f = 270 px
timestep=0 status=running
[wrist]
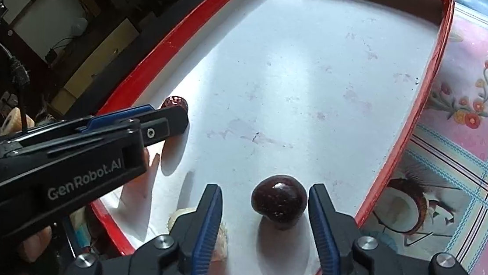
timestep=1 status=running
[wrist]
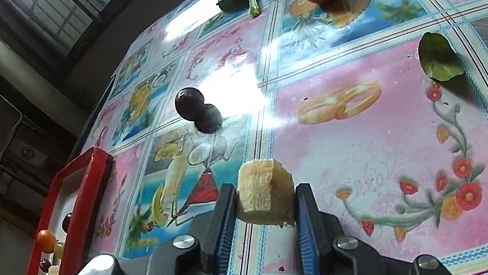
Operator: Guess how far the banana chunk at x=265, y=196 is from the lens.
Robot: approximately 4.3 inches
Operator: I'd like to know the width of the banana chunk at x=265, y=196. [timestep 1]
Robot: approximately 1.0 inches
